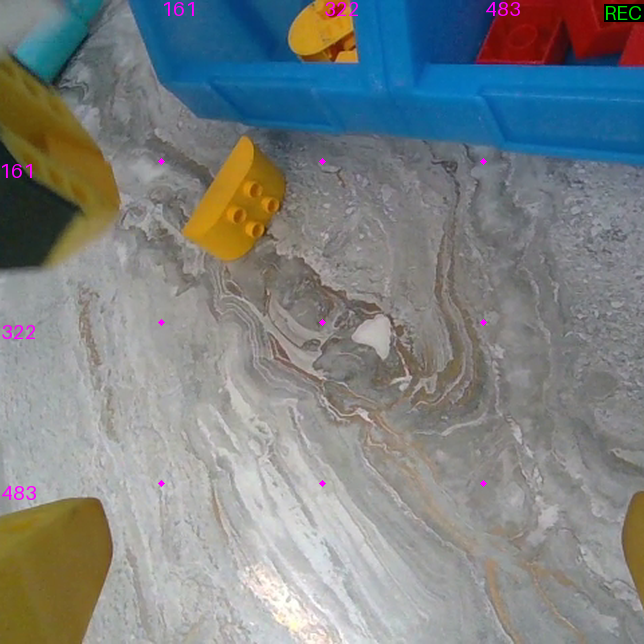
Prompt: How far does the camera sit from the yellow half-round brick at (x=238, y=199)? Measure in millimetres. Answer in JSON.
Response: {"answer_mm": 273}

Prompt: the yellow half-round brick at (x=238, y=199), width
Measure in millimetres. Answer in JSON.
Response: {"answer_mm": 37}

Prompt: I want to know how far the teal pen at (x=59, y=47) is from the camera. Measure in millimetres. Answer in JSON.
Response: {"answer_mm": 456}

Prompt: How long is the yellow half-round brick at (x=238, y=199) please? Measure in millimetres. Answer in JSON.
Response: {"answer_mm": 60}

